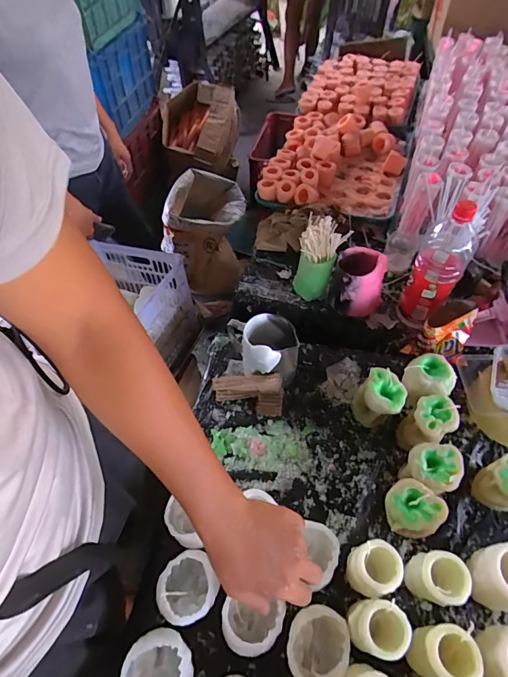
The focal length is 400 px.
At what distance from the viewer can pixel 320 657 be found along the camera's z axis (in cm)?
47.2

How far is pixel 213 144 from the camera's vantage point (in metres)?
1.57

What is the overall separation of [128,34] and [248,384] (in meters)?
1.30

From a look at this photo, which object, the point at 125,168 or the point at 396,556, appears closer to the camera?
the point at 396,556

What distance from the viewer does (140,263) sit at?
1.03m

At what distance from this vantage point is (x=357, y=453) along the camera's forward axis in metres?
0.62

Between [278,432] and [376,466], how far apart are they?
158 mm

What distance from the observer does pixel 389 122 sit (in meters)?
1.21

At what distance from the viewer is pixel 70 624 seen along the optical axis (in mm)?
404

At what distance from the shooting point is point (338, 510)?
0.58 meters

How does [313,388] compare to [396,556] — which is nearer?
[396,556]

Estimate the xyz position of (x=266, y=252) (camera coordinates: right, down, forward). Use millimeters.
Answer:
(27, -189, 879)

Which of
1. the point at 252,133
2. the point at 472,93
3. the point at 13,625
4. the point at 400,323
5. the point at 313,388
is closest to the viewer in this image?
the point at 13,625

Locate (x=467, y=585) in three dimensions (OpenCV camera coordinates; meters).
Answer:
(0.234, 0.270, 0.438)

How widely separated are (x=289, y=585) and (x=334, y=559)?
11.4 cm

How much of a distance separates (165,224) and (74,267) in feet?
3.67

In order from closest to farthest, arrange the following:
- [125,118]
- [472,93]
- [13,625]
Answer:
[13,625]
[472,93]
[125,118]

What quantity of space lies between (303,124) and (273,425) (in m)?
0.88

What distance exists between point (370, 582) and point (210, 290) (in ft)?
4.29

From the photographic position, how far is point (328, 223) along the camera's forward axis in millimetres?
730

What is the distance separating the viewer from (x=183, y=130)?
168.5cm

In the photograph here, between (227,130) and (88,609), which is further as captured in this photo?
(227,130)

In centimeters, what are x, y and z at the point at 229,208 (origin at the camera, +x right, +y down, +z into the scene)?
(-9.0, -49.0, 150.5)
